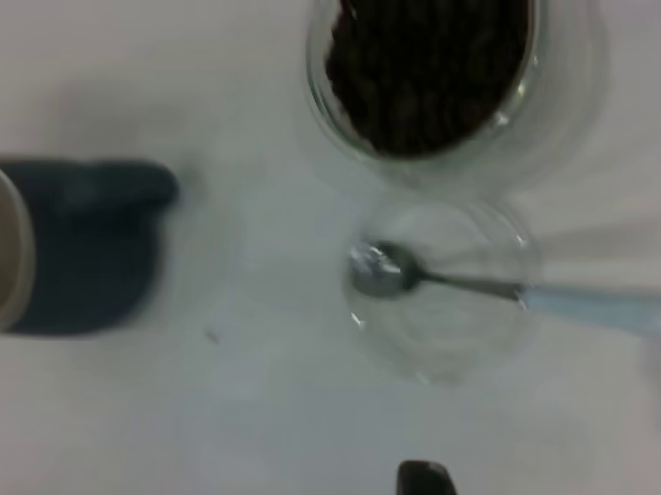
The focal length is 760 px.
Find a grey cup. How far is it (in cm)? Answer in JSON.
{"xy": [35, 244], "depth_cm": 34.1}
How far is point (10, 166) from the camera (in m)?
0.358
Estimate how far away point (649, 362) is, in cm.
29.7
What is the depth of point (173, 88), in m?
0.410
